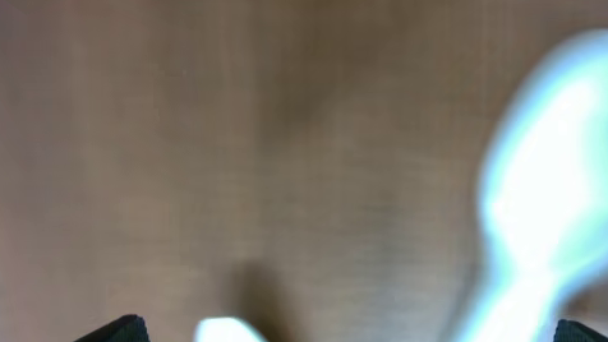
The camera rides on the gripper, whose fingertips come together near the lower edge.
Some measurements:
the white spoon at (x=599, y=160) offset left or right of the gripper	0.058 meters to the right
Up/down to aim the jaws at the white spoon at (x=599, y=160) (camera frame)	Up
